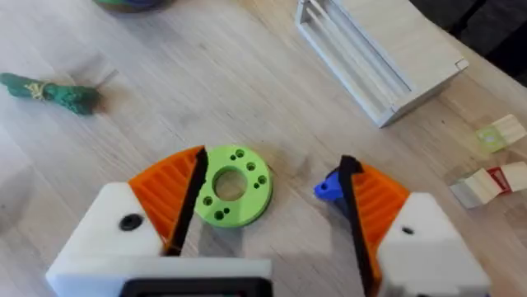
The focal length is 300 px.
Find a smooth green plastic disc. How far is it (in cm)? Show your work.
Pixel: (226, 214)
Endpoints: (227, 226), (245, 148)
Apparent size = √((245 − 227)² + (226 − 148)²) = 80 px
True size ≈ 8.5 cm
Distance = focal length × true size ÷ apparent size = 300 × 8.5 ÷ 80 = 31.9 cm
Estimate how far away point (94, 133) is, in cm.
35.0
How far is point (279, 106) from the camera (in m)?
0.371
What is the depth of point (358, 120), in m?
0.369
